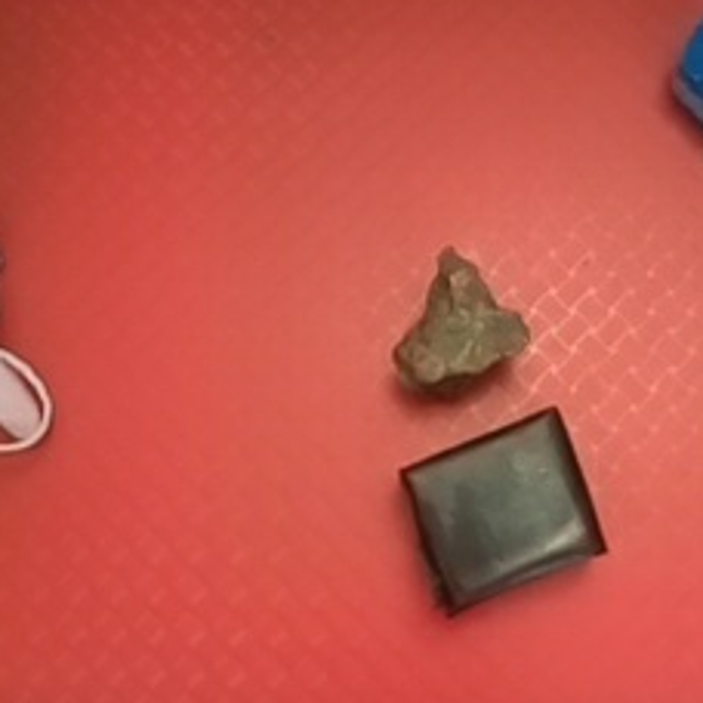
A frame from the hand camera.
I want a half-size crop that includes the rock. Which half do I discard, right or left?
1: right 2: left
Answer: 2: left
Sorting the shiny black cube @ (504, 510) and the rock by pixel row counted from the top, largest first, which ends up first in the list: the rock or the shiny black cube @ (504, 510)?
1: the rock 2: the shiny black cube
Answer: 2: the shiny black cube
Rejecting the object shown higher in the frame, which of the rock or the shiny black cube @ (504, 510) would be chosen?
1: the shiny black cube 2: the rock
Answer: 1: the shiny black cube
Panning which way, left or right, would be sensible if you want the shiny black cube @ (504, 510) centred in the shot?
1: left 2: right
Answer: 2: right
